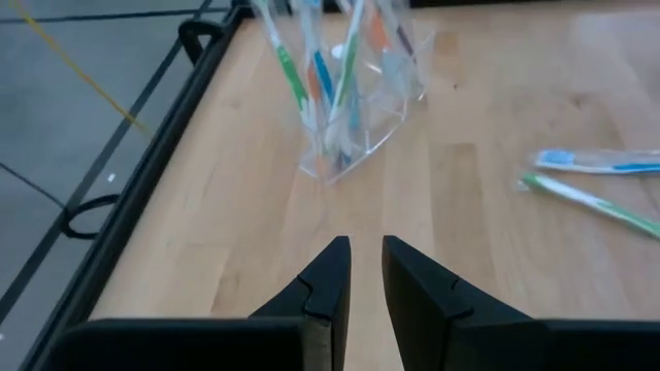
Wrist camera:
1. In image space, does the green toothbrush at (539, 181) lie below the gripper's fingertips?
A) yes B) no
B
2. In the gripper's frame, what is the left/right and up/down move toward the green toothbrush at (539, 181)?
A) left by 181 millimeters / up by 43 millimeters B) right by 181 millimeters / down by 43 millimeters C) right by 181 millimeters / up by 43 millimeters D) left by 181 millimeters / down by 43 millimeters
B
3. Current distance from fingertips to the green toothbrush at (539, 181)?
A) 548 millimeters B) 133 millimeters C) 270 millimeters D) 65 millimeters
C
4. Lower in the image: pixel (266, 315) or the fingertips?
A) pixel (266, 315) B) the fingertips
A
